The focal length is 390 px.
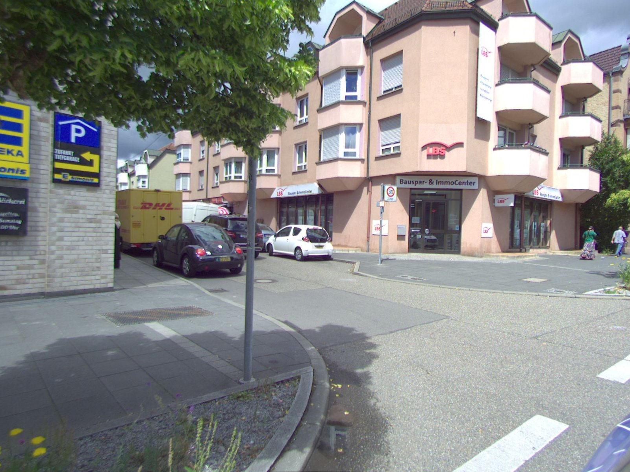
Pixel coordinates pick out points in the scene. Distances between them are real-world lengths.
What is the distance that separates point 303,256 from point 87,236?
9.20 m

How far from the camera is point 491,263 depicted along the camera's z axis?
1466 cm

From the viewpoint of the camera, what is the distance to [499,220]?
18358 millimetres

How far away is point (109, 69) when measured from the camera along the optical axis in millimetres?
1670

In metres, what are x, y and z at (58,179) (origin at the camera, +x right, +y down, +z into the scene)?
(-4.70, -1.00, 7.17)

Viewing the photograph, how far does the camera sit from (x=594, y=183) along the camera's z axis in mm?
20986

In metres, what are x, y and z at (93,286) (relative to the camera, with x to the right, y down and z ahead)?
(-4.35, 0.96, 7.69)

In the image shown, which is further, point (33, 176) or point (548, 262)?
point (548, 262)

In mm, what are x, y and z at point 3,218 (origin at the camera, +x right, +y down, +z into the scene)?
(-5230, -285, 6579)

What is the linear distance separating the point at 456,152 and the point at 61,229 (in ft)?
47.0

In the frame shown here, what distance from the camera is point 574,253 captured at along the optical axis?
2107 centimetres

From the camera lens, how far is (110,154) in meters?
7.82

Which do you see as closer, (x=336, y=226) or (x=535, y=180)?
(x=535, y=180)

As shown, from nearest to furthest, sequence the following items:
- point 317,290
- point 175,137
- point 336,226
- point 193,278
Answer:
point 175,137
point 317,290
point 193,278
point 336,226

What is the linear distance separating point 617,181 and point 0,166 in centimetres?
2773

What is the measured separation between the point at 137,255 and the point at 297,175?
11025mm

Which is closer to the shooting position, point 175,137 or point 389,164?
point 175,137

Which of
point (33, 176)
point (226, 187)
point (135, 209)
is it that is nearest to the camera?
point (33, 176)

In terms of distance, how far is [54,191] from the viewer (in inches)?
282

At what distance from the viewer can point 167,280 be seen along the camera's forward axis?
9596mm

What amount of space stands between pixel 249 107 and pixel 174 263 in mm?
10511

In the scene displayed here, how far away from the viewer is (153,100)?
2262 millimetres

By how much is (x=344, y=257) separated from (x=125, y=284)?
963 centimetres
